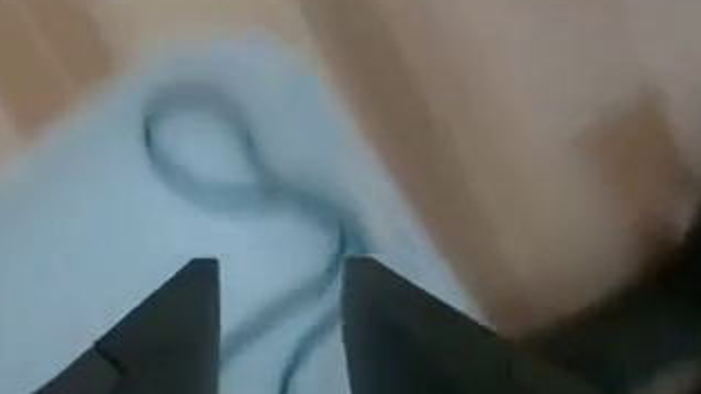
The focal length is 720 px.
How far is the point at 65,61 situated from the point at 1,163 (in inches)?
1.45

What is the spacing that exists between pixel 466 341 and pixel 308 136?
148 millimetres

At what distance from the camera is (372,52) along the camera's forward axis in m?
0.221

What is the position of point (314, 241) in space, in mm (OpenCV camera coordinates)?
(-12, 14, 233)

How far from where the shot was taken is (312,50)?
216 millimetres

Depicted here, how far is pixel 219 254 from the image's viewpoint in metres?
0.227

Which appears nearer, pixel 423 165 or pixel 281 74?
pixel 281 74

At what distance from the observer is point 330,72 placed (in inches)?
8.64

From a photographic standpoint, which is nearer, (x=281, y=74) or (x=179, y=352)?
(x=179, y=352)

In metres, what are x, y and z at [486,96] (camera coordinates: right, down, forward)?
(0.041, -0.031, 0.235)

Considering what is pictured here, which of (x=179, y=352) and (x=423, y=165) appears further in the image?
(x=423, y=165)

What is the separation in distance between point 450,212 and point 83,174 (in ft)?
0.385

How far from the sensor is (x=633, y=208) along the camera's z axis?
0.260 metres

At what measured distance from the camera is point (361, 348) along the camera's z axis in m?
0.098

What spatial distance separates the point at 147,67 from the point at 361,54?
64 mm

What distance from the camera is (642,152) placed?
25.4cm

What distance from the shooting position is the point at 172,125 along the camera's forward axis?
211 millimetres

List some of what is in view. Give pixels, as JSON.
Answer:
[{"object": "teal band", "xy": [268, 194]}]
